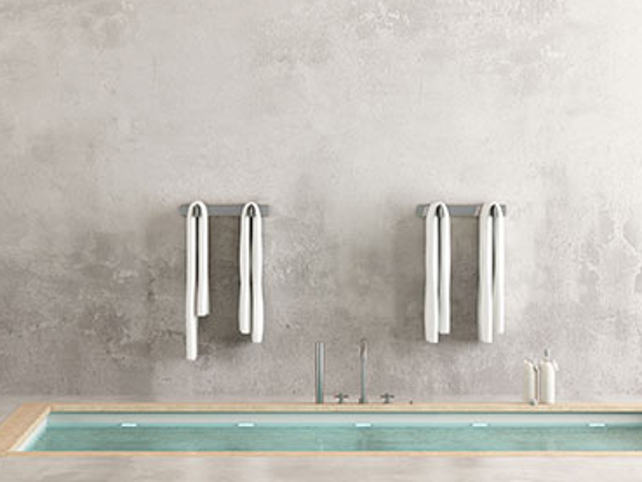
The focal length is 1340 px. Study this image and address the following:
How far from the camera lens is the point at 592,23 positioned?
614 centimetres

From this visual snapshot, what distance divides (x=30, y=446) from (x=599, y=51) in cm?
307

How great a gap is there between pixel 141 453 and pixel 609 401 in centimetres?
228

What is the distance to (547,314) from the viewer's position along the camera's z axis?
6183mm

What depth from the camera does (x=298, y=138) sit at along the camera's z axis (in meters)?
6.07

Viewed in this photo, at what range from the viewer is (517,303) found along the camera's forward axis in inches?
243

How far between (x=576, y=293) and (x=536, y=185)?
0.52 m

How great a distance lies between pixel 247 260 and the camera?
232 inches

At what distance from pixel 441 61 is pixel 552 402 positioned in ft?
5.21

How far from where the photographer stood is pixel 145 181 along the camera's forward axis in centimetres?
605

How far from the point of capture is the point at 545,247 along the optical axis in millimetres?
6173

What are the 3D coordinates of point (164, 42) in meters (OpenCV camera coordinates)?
(-0.71, -0.90, 6.02)

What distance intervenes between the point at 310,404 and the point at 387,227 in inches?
35.5

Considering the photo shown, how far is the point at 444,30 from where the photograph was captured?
6095 mm

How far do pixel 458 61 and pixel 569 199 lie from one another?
0.80 m

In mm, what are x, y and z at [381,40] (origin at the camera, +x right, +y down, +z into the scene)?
(275, -905, 6077)

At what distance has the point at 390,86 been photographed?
20.0ft

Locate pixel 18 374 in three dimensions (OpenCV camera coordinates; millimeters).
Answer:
(-1372, 608, 6049)
